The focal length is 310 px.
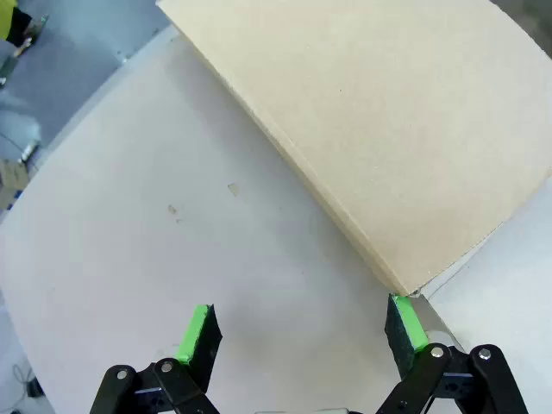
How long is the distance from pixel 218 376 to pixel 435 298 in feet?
0.643

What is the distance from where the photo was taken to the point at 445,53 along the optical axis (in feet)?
0.441

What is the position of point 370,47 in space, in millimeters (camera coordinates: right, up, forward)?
(49, 85, 143)

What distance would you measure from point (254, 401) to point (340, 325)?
10.1cm

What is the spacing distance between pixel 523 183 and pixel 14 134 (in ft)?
7.710

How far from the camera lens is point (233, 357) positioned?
0.797ft

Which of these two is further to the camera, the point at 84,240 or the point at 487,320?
the point at 84,240

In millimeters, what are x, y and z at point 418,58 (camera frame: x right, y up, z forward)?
(74, 79, 137)

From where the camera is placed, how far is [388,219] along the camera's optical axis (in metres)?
0.130

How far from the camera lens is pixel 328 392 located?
0.224 m

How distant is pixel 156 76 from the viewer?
0.297m

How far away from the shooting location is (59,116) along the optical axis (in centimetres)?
143.8

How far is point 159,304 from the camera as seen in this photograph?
0.262 meters

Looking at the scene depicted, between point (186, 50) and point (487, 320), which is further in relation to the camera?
point (186, 50)

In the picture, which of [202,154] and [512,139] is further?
[202,154]

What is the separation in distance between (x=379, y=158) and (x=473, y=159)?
45mm

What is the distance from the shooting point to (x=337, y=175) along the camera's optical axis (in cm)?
13.8

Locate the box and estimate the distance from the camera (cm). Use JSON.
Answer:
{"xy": [372, 112], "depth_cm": 13.7}
